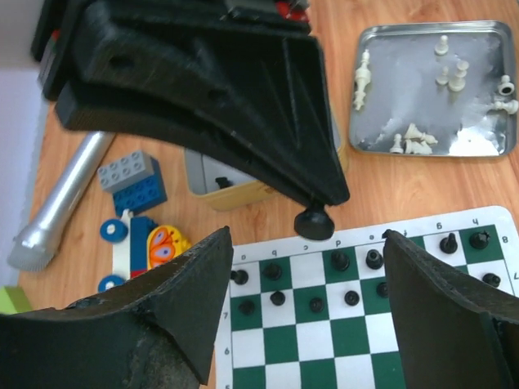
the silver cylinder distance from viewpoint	43.5 cm.
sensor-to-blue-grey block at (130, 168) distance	44.0 cm.
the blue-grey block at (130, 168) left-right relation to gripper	Left.
